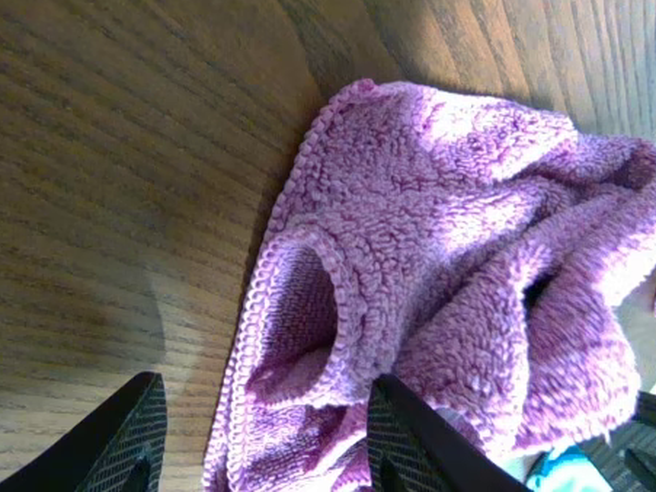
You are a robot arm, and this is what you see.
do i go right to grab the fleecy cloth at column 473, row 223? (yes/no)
yes
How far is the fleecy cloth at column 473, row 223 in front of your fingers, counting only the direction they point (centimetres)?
3.5
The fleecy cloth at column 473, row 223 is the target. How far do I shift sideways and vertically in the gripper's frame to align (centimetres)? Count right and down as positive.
5.3, -2.3
